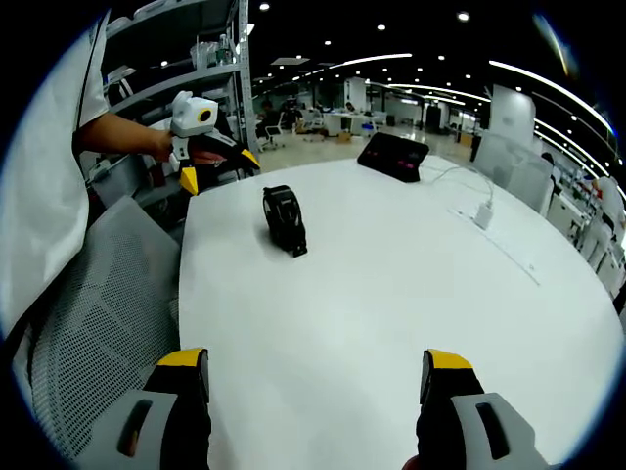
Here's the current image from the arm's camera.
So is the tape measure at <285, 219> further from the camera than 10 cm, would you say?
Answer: yes
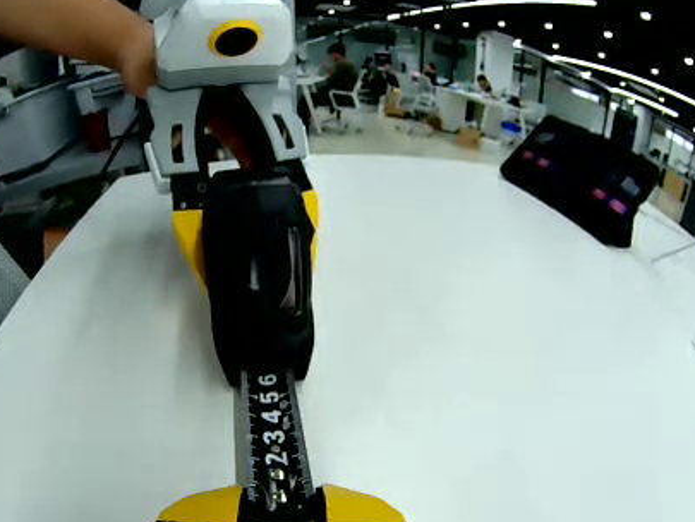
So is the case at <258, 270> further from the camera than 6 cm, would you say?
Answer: yes
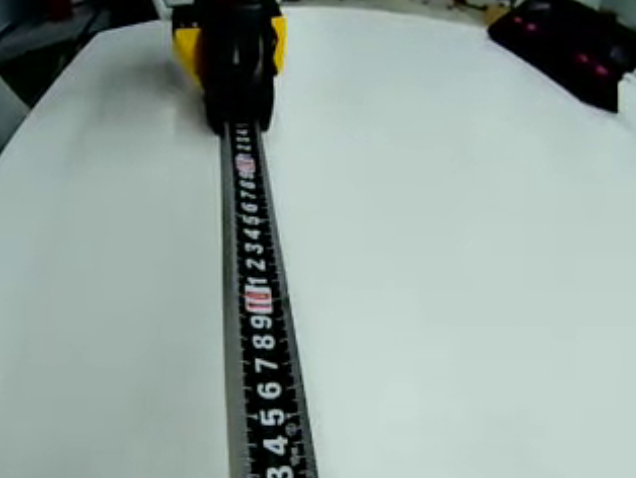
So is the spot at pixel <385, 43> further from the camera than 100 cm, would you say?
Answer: no
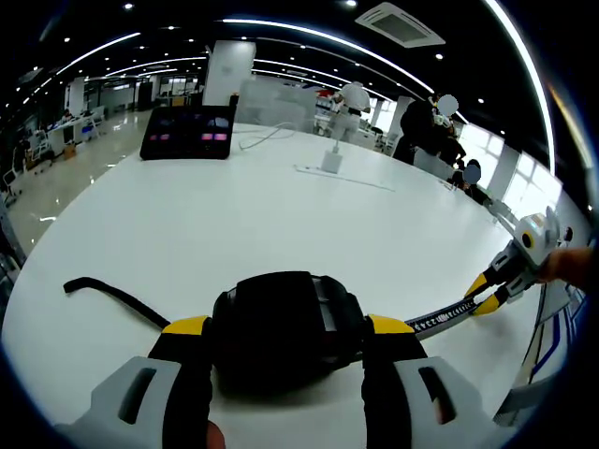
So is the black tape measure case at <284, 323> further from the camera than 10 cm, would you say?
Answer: no
